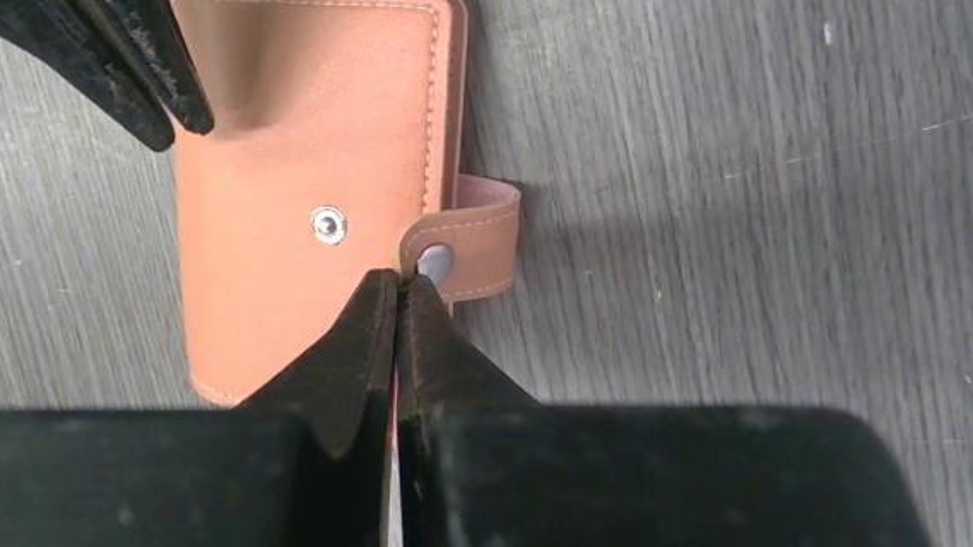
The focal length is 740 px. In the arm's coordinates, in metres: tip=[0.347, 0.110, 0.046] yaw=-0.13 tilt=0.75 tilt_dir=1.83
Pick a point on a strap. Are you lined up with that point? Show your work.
Strap: pixel (474, 226)
Spot straight below the gripper: (445, 245)
Error right in the picture ≈ 0.013 m
Error up in the picture ≈ 0.011 m
Picture right, in the arm's axes = (cos(yaw), sin(yaw)) = (cos(-0.13), sin(-0.13)) = (0.992, -0.130)
Picture up, in the arm's axes = (-sin(yaw), cos(yaw)) = (0.130, 0.992)
Move = error right · picture right + error up · picture up = 0.013 · (0.992, -0.130) + 0.011 · (0.130, 0.992) = (0.014, 0.009) m
Goal = tip + move = (0.347, 0.110) + (0.014, 0.009) = (0.361, 0.119) m
Distance to move = √(0.014² + 0.009²) = 0.017 m
Lined up (within 0.02 m)? 0.017 < 0.02, so yes
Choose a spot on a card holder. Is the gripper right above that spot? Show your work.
Card holder: pixel (324, 192)
Spot straight below the gripper: (445, 245)
Error right in the picture ≈ -0.023 m
Error up in the picture ≈ 0.016 m
Picture right, in the arm's axes = (cos(yaw), sin(yaw)) = (cos(-0.13), sin(-0.13)) = (0.992, -0.130)
Picture up, in the arm's axes = (-sin(yaw), cos(yaw)) = (0.130, 0.992)
Move = error right · picture right + error up · picture up = -0.023 · (0.992, -0.130) + 0.016 · (0.130, 0.992) = (-0.021, 0.019) m
Goal = tip + move = (0.347, 0.110) + (-0.021, 0.019) = (0.326, 0.129) m
Distance to move = √((-0.021)² + 0.019²) = 0.028 m
Lined up (within 0.02 m)? 0.028 ≥ 0.02, so no
